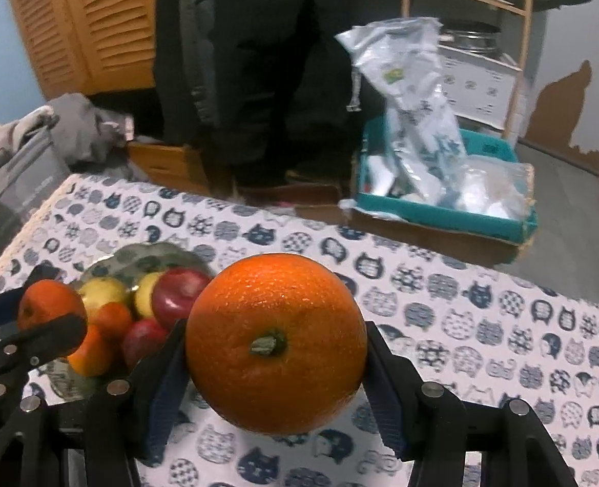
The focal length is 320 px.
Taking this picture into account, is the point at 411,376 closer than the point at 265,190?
Yes

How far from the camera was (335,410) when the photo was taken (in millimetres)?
85

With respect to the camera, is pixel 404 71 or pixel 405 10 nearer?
pixel 404 71

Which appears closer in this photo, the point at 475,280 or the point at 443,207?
the point at 475,280

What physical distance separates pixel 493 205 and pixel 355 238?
299 millimetres

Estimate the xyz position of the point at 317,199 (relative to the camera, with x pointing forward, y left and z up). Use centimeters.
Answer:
(81.5, -4.8, 11.3)

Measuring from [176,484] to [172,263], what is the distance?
295 mm

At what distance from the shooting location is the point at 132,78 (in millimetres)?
701

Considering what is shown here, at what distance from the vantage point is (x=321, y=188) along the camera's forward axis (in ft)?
2.756

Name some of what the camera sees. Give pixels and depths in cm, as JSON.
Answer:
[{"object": "plate", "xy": [145, 257], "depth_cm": 43.2}]

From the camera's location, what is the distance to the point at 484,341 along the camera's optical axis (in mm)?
324

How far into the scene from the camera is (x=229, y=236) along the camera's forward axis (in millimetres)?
433

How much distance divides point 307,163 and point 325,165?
0.101 meters

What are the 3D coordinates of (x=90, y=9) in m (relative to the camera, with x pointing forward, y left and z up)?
(0.542, 0.553, 0.650)

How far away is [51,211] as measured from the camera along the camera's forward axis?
0.490 m

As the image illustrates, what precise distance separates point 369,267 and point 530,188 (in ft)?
1.058

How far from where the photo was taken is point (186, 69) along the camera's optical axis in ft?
1.826

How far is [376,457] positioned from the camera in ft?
0.834
